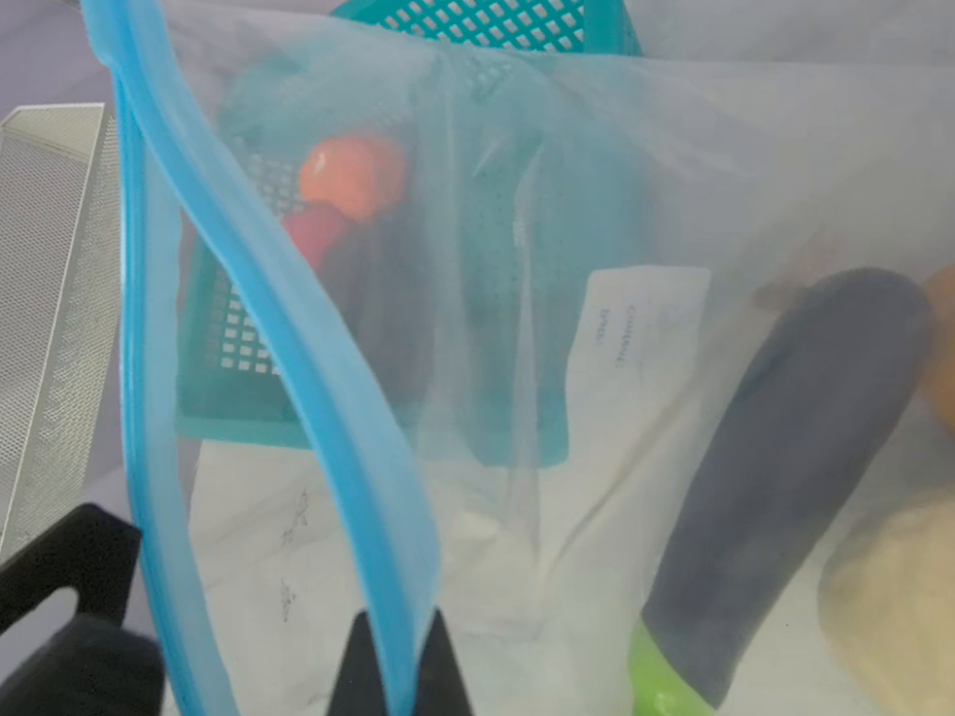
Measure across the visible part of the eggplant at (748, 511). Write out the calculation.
True span ≈ 17.0 cm
Edges: (634, 695), (897, 274)
Span in the image = √((897 − 634)² + (695 − 274)²) = 496 px
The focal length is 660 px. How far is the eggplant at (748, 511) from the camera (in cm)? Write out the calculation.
Distance from the camera = focal length × true span / span in the image = 660 × 17.0 / 496 = 22.6 cm
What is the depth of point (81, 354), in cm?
48.6
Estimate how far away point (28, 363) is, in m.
0.558
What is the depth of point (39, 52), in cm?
62.2
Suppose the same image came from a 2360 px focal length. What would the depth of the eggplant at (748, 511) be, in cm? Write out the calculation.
Distance from the camera = focal length × true span / span in the image = 2360 × 17.0 / 496 = 80.9 cm
